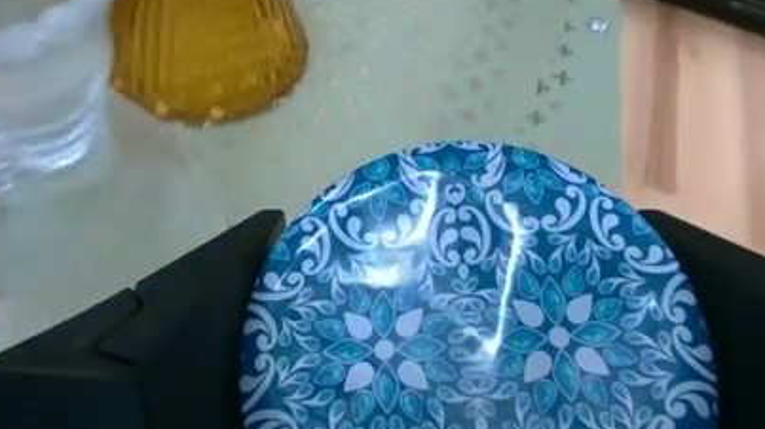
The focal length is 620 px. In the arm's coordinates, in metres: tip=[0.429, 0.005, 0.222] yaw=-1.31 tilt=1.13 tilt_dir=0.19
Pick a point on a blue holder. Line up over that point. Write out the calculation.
Blue holder: at (481, 312)
Where the gripper would land: (463, 245)
Error right in the picture: about -0.002 m
Error up in the picture: about -0.021 m
Picture right, in the arm's axes = (cos(yaw), sin(yaw)) = (cos(-1.31), sin(-1.31)) = (0.258, -0.966)
Picture up, in the arm's axes = (-sin(yaw), cos(yaw)) = (0.966, 0.258)
Move = error right * picture right + error up * picture up = -0.002 * (0.258, -0.966) + (-0.021) * (0.966, 0.258) = (-0.021, -0.003) m
Goal = tip + move = (0.429, 0.005) + (-0.021, -0.003) = (0.408, 0.002) m
Distance to move = sqrt((-0.021)^2 + (-0.003)^2) = 0.021 m
Already lined up (within 0.02 m)? 0.021 >= 0.02, so no
